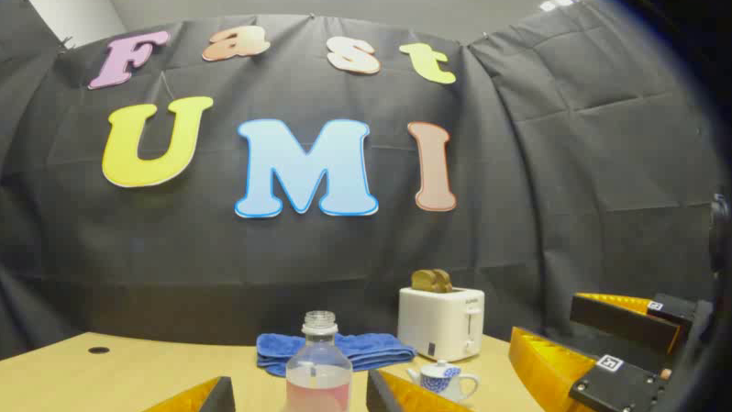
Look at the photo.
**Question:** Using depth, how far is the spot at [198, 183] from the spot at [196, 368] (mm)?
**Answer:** Estimated: 543mm.

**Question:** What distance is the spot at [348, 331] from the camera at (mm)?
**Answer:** About 715mm from the camera.

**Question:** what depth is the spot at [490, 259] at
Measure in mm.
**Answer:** About 884mm from the camera.

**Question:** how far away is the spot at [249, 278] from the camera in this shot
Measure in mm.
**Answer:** Roughly 676mm.

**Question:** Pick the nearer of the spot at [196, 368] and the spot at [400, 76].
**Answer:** It looks like the spot at [196, 368] is nearer.

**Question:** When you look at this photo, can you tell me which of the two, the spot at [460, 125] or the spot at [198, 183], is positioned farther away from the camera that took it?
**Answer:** The spot at [460, 125].

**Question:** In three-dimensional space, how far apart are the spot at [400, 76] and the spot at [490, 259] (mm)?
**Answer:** Close to 770mm.

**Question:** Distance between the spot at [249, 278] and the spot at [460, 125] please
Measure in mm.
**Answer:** About 906mm.

